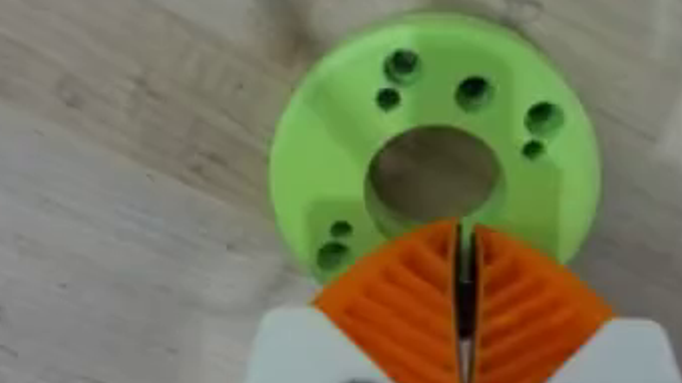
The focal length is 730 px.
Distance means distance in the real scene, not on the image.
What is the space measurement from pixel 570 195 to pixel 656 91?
40 millimetres

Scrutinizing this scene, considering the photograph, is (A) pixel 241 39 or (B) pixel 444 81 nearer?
(B) pixel 444 81

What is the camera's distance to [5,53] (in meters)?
0.21

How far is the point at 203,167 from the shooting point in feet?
0.73

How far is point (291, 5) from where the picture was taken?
199mm

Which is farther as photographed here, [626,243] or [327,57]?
[626,243]

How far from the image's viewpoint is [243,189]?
224mm

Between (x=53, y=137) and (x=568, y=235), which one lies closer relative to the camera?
(x=568, y=235)

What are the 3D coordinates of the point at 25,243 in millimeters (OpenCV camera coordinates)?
(-94, 16, 238)

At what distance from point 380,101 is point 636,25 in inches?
2.89

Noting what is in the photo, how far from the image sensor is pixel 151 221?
23.1 centimetres

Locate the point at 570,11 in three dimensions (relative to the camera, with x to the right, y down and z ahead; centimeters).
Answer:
(6.2, -4.9, 19.2)

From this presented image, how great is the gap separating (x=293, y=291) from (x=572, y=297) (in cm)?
9.7

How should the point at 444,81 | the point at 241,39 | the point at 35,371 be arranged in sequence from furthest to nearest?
1. the point at 35,371
2. the point at 241,39
3. the point at 444,81

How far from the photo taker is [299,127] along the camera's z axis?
193mm

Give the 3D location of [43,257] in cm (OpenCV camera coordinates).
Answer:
(-9.0, 2.0, 23.9)

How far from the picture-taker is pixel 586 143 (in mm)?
188

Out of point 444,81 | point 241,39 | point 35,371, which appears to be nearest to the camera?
point 444,81

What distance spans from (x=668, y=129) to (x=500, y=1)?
63mm

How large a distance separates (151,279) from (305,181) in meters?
0.07

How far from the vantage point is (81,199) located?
9.05 inches

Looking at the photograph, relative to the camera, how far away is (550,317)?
166 mm

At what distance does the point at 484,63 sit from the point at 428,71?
1.4 centimetres
